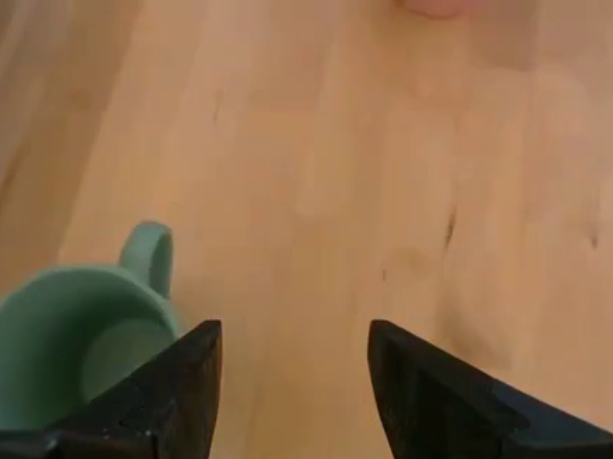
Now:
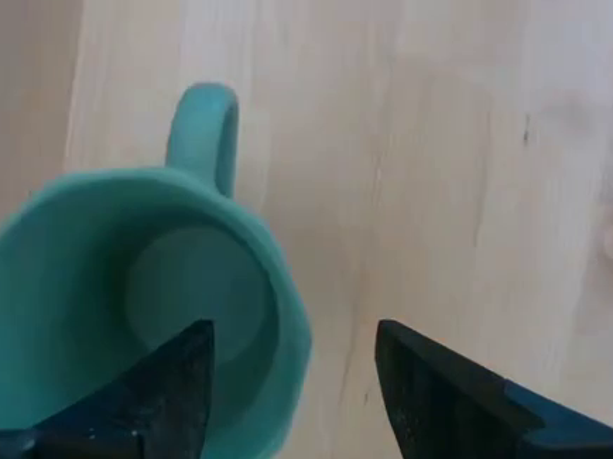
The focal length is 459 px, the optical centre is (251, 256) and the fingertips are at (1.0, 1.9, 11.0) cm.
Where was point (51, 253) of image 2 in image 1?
[33, 319]
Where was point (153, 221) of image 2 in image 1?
[109, 309]
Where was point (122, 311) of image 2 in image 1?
[77, 381]
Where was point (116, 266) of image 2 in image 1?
[76, 346]
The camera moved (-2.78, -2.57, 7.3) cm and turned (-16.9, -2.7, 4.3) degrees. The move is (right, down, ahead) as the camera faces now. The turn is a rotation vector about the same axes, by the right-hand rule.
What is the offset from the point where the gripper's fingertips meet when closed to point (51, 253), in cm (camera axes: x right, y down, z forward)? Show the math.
Same point in image 1: (33, 319)
Lens distortion: small
Without the rotation = (33, 319) rotated by (16.9, 2.7, -4.3) degrees = (60, 198)
Disparity in y = 198 - 253 = -55 px
Pixels from centre = 198 - 256 = -58 px
Depth = (focal length * move down - pixels from centre * move ahead) / disparity = (459 * (-2.57) - (-58) * 7.3) / (-55) = (-1179.63 - (-423.4)) / (-55) = -756.23 / (-55) = 13.7 cm
Right of the camera = (x - centre x) * depth / focal length = (51 - 251) * 13.7 / 459 = -6.0 cm
Down from the camera = (y - centre y) * depth / focal length = (253 - 256) * 13.7 / 459 = -0.1 cm
Offset = (right, down, depth) - fingertips = (-6.0, -0.1, 13.7) - (1.0, 1.9, 11.0) = (-7.0, -2.0, 2.7) cm
Would closing now pinch that exact spot? no
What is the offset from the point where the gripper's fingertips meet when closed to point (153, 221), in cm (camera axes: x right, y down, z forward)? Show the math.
Same point in image 1: (109, 309)
Lens distortion: small
Without the rotation = (109, 309) rotated by (16.9, 2.7, -4.3) degrees = (131, 183)
Disparity in y = 183 - 221 = -38 px
Pixels from centre = 183 - 256 = -73 px
Depth = (focal length * move down - pixels from centre * move ahead) / disparity = (459 * (-2.57) - (-73) * 7.3) / (-38) = (-1179.63 - (-532.9)) / (-38) = -646.73 / (-38) = 17.0 cm
Right of the camera = (x - centre x) * depth / focal length = (153 - 251) * 17.0 / 459 = -3.6 cm
Down from the camera = (y - centre y) * depth / focal length = (221 - 256) * 17.0 / 459 = -1.3 cm
Offset = (right, down, depth) - fingertips = (-3.6, -1.3, 17.0) - (1.0, 1.9, 11.0) = (-4.6, -3.2, 6.0) cm
Would closing now pinch that exact spot? no
